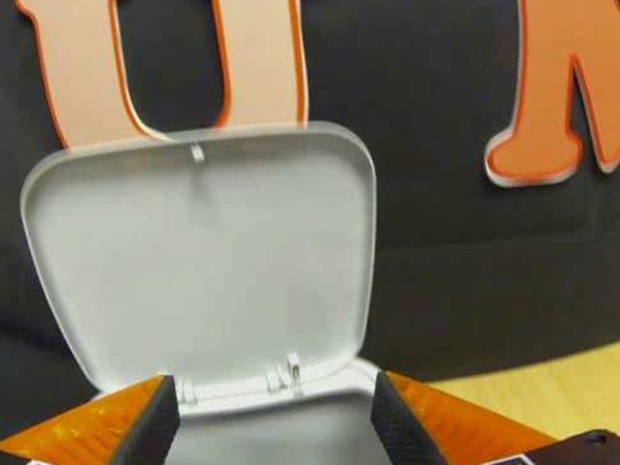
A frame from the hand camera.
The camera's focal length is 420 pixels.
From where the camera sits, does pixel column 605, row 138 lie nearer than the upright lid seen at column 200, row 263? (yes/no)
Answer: No
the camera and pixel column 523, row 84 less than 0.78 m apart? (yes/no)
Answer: Yes
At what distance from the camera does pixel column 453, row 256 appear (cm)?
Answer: 42.6 cm
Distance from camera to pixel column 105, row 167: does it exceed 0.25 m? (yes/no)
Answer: No
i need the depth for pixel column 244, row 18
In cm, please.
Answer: 30.0 cm
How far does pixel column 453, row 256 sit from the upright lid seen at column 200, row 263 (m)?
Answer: 0.291 m
